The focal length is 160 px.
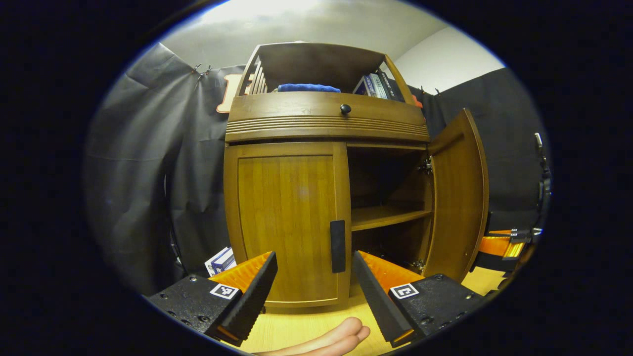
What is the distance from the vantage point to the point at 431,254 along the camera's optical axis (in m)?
0.331

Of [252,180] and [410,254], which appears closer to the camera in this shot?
[252,180]

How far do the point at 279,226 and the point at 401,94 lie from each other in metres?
0.668

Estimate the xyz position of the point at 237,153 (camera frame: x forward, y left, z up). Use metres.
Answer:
(0.301, 0.167, 0.065)

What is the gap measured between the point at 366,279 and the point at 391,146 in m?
0.363

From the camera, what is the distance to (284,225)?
309 millimetres

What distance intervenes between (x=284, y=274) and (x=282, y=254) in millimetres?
64

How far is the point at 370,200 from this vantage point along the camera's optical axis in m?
0.722

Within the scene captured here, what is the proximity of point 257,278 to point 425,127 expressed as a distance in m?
0.533

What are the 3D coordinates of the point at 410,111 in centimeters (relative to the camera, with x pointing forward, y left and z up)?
(36.8, -28.3, 23.3)

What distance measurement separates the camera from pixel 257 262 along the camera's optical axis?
4.60 inches

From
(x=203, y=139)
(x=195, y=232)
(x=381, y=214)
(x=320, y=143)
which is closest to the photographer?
(x=320, y=143)

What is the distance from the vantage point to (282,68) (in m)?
0.556

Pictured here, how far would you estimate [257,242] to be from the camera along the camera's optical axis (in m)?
0.297

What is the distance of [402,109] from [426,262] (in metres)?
0.550

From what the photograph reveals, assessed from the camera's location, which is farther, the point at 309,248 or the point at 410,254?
the point at 410,254

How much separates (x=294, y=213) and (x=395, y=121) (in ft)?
1.187

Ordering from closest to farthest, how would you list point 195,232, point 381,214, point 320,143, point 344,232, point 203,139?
point 344,232
point 320,143
point 381,214
point 195,232
point 203,139

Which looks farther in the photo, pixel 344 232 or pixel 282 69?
pixel 282 69

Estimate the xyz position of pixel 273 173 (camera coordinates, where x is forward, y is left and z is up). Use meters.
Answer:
(0.313, 0.085, 0.016)

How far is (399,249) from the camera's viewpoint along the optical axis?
21.10 inches

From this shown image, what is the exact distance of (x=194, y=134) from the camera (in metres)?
0.569

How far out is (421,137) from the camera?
36.1 centimetres
